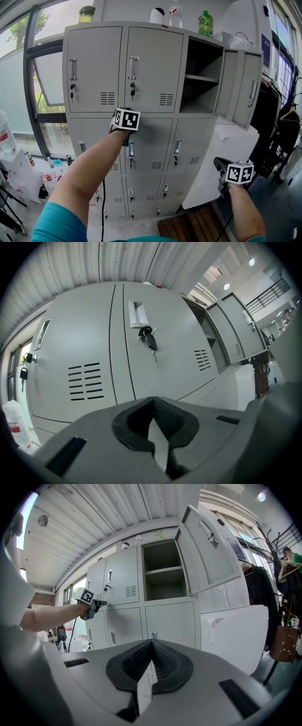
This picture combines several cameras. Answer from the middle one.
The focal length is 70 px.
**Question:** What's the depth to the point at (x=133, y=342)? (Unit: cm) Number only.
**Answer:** 13.1

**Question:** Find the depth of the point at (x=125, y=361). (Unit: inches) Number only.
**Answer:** 4.6

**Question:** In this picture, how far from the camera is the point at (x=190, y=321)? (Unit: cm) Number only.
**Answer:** 22.0

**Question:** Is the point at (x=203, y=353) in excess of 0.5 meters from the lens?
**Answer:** No

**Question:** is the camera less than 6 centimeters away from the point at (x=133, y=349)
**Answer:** No

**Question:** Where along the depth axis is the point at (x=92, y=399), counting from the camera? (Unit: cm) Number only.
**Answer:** 8.6

